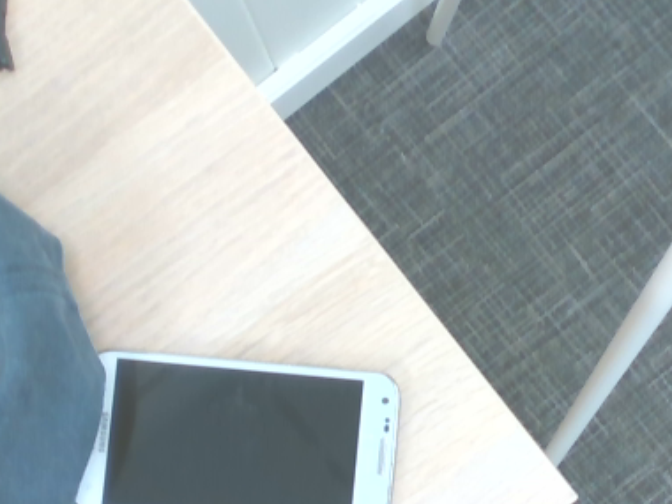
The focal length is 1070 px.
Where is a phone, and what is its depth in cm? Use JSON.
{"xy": [207, 441], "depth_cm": 43.0}
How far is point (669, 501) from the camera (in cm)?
114.8
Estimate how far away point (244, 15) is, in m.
0.981
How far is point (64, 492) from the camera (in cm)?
39.8
